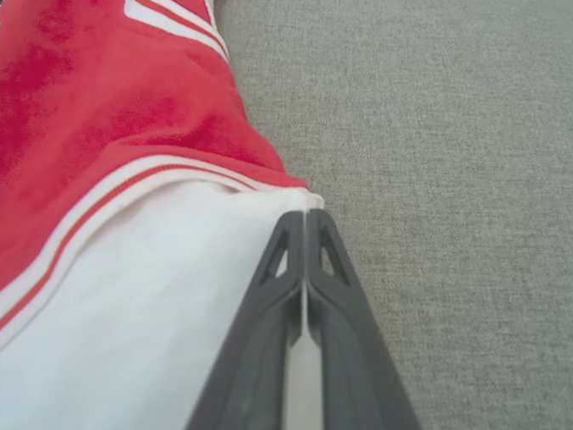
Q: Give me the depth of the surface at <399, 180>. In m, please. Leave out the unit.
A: 0.154
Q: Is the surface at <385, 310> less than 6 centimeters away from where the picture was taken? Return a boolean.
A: False
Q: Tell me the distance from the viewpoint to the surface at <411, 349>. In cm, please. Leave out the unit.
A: 12.1
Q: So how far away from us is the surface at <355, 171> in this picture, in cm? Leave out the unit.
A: 15.6
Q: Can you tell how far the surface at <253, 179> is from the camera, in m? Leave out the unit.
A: 0.139
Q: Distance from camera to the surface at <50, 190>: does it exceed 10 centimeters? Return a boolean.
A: True
